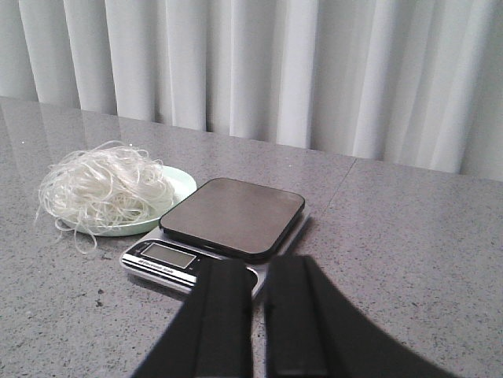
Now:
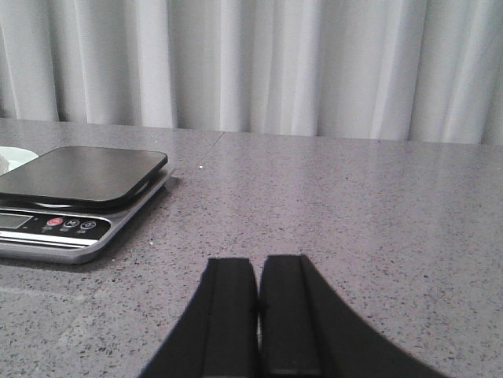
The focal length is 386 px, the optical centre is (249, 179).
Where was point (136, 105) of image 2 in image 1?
[273, 121]
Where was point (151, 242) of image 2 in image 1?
hidden
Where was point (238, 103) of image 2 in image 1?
[375, 130]
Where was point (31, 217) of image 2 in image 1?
[195, 257]
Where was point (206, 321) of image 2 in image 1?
on the gripper
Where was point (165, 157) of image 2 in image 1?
[303, 201]
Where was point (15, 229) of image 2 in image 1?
[183, 269]
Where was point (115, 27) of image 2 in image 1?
[264, 48]
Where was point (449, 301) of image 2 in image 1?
out of view
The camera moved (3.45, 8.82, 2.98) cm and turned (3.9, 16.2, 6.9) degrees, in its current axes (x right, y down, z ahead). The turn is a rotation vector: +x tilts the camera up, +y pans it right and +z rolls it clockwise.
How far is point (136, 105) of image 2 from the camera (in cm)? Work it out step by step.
Match in image 1: (273, 121)
Lens distortion: small
Without the rotation = (273, 121) rotated by (-3.9, -16.2, -6.9) degrees = (157, 151)
Shift in y = 151 - 105 = 46 px
Pixels from centre = 151 - 179 = -28 px
Depth = (focal length × move down - pixels from centre × move ahead) / shift = (386 × 8.82 - (-28) × 2.98) / 46 = (3404.52 - (-83.44)) / 46 = 3487.96 / 46 = 75.8 cm
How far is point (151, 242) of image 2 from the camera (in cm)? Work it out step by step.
Match in image 1: hidden, so can't triangulate
Depth by eye ≈ 35.0 cm
